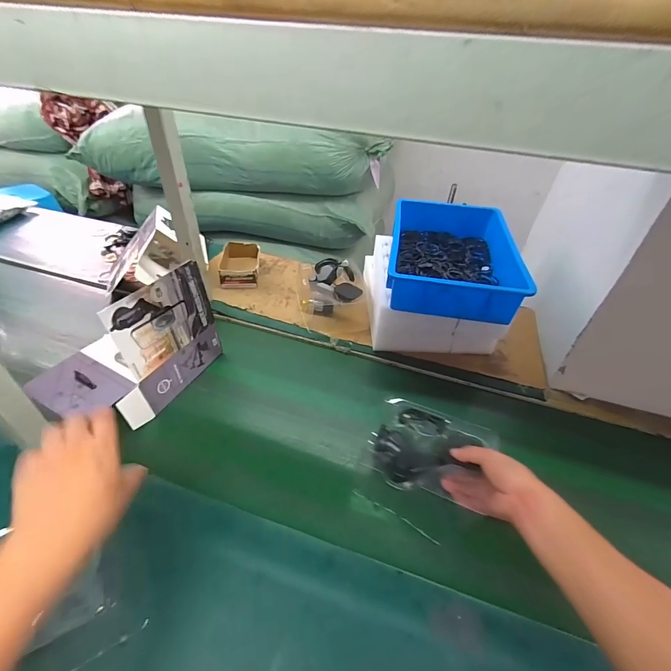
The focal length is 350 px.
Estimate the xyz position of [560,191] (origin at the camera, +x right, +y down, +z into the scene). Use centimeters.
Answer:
(64.5, -41.3, 100.0)

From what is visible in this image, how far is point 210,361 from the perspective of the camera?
2.500 ft

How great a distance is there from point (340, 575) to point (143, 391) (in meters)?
0.44

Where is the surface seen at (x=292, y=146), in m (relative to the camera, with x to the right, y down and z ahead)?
(-0.187, -0.819, 1.516)

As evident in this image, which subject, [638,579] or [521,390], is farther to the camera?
[521,390]

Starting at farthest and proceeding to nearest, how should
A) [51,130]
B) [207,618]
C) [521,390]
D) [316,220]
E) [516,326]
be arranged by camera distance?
[51,130] → [316,220] → [516,326] → [521,390] → [207,618]

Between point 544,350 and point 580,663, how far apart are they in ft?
1.91

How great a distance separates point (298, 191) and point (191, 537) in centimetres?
151.9

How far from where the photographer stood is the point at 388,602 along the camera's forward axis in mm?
467

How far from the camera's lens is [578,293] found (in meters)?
0.76

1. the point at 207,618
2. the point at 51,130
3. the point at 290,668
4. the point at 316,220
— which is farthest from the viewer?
the point at 51,130

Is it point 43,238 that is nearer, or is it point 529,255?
point 529,255

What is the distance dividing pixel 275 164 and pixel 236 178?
0.760 feet

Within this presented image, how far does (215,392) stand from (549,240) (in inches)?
38.46

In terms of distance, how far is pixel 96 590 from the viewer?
437 mm

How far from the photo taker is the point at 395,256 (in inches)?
28.04

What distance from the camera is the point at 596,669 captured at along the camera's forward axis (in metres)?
0.40

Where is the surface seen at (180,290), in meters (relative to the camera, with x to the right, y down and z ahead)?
(-0.281, -0.081, 0.636)

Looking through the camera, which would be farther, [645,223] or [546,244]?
[546,244]

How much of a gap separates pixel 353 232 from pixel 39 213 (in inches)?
50.92

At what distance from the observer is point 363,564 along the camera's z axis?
493mm

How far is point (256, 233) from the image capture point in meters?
1.85

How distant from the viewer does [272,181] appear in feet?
5.50
